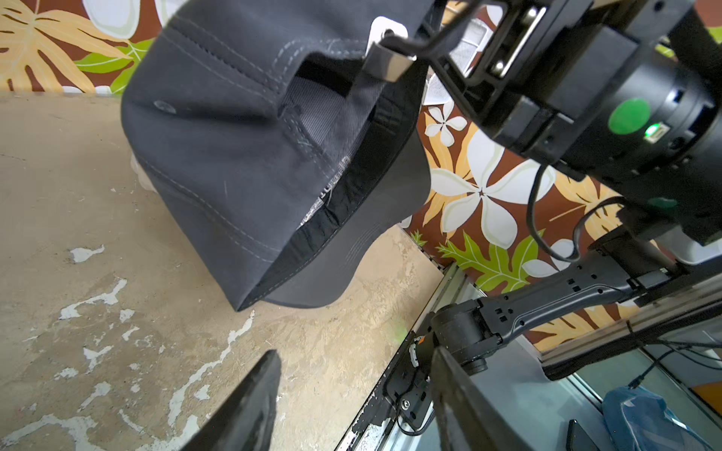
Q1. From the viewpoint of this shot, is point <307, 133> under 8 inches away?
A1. Yep

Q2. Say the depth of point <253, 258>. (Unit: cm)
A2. 14.1 centimeters

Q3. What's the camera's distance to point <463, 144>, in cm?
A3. 59.1 centimeters

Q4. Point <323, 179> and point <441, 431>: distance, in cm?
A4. 11.2 centimeters

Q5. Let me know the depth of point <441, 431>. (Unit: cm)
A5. 8.4 centimeters

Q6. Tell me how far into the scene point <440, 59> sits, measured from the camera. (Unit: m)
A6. 0.132 meters

